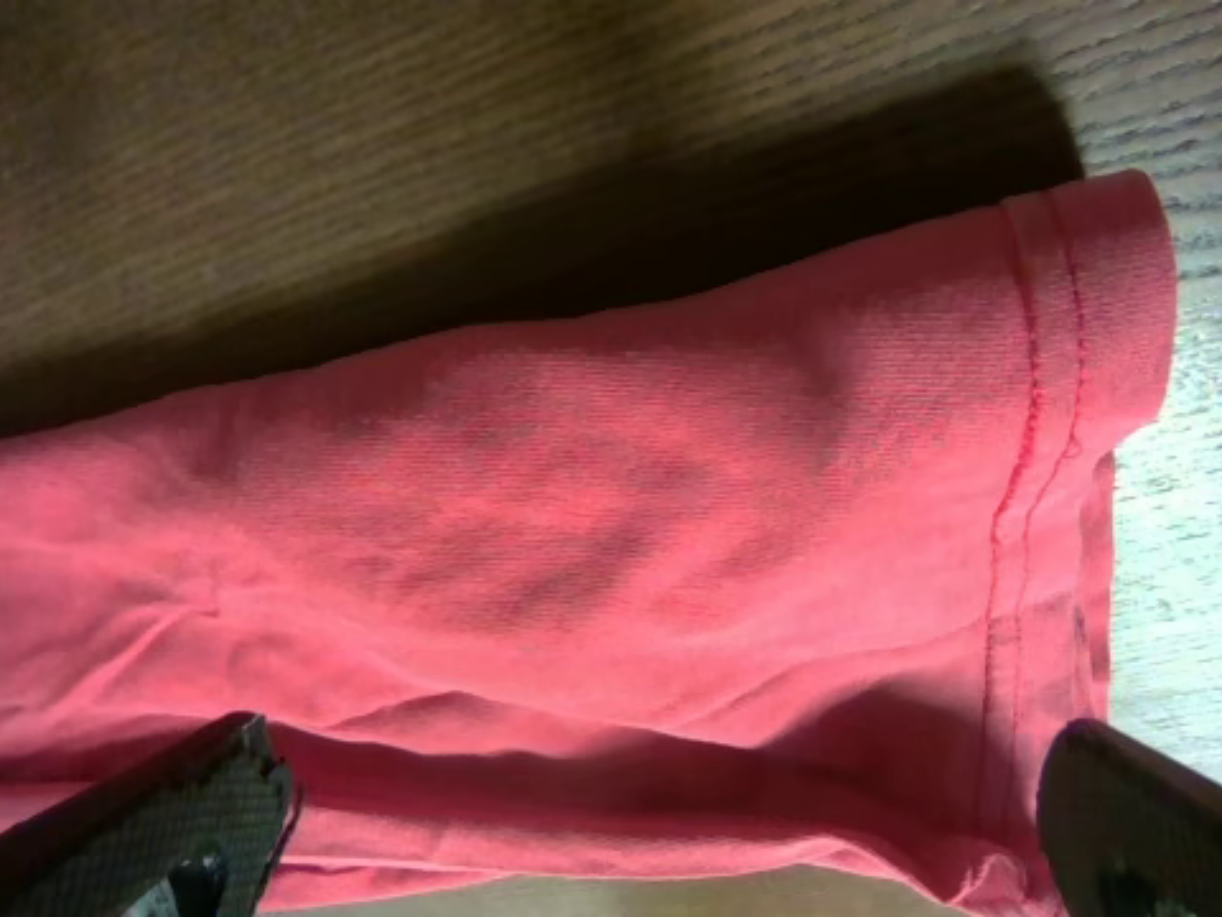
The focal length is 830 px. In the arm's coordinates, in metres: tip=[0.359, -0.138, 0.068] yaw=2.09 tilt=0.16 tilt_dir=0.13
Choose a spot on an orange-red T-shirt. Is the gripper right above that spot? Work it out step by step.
Orange-red T-shirt: at (614, 561)
Where the gripper would land: (678, 517)
Offset right in the image ≈ -0.010 m
Offset up in the image ≈ -0.010 m
Image right, in the arm's axes = (cos(yaw), sin(yaw)) = (cos(2.09), sin(2.09)) = (-0.496, 0.868)
Image up, in the arm's axes = (-sin(yaw), cos(yaw)) = (-0.868, -0.496)
Move = offset right × image right + offset up × image up = -0.010 × (-0.496, 0.868) + (-0.010) × (-0.868, -0.496) = (0.014, -0.004) m
Goal = tip + move = (0.359, -0.138) + (0.014, -0.004) = (0.373, -0.142) m
Length of the move = √(0.014² + (-0.004)²) = 0.015 m
Lined up (within 0.02 m)? 0.015 < 0.02, so yes
